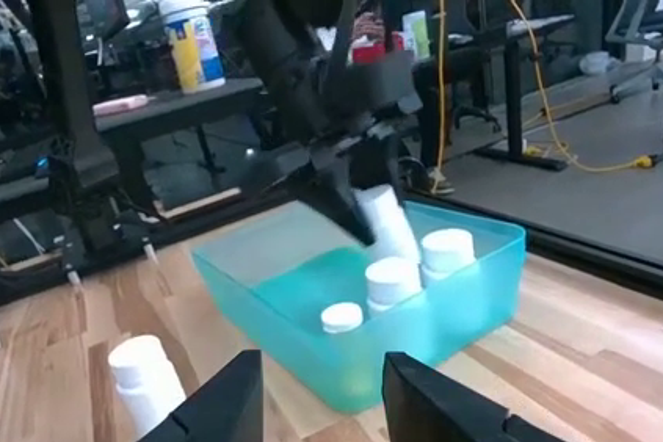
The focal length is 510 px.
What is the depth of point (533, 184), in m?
3.063
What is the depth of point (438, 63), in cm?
254.3
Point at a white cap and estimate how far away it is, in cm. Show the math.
Pixel: (344, 314)
Endpoints: (322, 318), (362, 318)
Span in pixels = 362 - 322 = 40 px
Physical span ≈ 2.6 cm
Distance = focal length · physical span / span in pixels = 510 · 2.6 / 40 = 33.1 cm
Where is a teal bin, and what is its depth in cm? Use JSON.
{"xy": [281, 267], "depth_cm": 56.4}
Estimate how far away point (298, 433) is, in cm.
33.7
